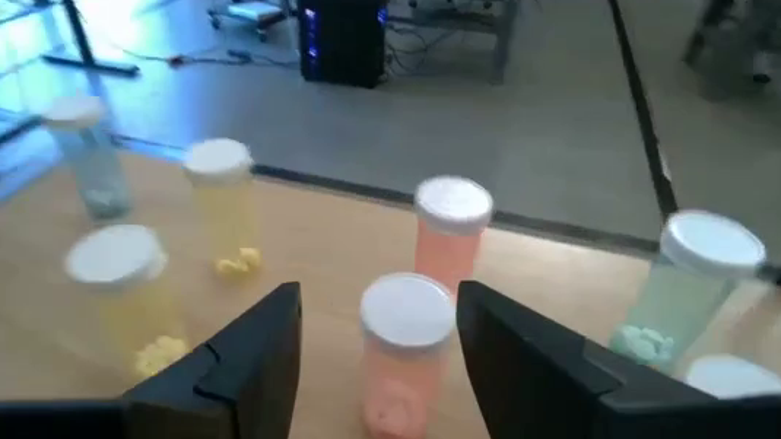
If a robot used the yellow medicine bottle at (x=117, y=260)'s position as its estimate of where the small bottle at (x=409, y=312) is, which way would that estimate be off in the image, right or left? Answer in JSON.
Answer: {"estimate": "left"}
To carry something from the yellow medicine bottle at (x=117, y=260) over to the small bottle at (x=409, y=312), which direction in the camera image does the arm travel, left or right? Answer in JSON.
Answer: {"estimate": "right"}
